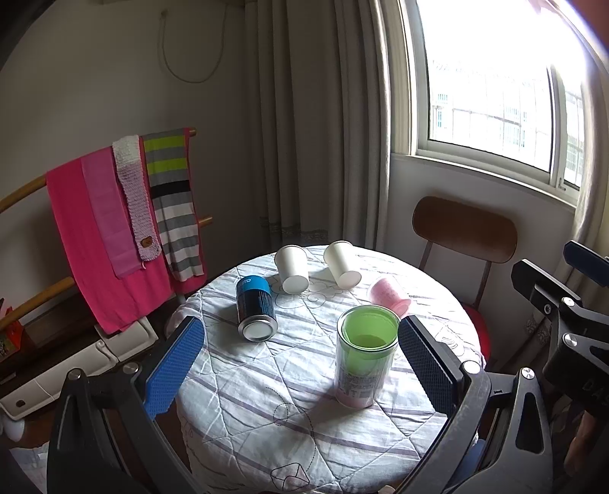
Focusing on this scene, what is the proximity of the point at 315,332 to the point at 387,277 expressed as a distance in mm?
160

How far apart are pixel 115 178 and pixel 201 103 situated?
715 millimetres

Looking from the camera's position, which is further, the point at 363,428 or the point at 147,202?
the point at 147,202

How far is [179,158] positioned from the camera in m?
0.893

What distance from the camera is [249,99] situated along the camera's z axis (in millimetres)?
1166

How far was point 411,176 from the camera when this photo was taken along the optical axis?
0.851m

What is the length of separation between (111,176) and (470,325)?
48.05 inches

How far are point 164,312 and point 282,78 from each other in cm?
142.0

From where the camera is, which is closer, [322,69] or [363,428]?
[363,428]

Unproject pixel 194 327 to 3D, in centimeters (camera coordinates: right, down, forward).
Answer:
(-4.9, 3.6, 9.8)

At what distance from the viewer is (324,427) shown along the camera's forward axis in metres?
0.222

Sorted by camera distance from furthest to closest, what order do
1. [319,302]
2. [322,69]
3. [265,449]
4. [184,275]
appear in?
1. [184,275]
2. [322,69]
3. [319,302]
4. [265,449]

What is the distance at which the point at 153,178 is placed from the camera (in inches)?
32.59

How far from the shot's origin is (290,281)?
436mm

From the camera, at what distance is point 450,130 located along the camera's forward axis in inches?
30.73

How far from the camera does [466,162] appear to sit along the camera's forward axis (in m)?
0.731

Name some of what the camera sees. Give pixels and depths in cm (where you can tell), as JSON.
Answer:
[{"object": "pink cup", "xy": [388, 295], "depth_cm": 36.7}, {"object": "round quilted table", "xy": [267, 429], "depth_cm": 22.0}, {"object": "wooden chair", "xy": [464, 232], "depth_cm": 69.6}, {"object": "green-and-pink cup", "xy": [364, 365], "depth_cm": 19.9}, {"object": "blue can", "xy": [254, 306], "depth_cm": 34.9}, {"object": "window", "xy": [495, 95]}]

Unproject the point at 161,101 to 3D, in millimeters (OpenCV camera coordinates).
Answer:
(-753, -818, 925)
